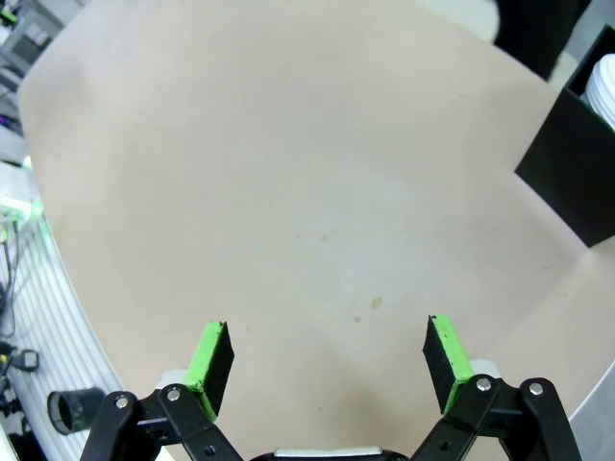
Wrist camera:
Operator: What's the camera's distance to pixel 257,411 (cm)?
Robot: Maybe 31.3 cm.
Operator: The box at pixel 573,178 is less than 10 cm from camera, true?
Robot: no
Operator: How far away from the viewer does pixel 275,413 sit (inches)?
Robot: Close to 12.1 in.
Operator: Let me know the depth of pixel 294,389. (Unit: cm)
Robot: It's roughly 31.0 cm from the lens.
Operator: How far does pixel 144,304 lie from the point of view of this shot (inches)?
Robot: 14.6 in, roughly.
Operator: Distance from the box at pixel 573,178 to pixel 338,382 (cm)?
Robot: It comes to 27.2 cm.
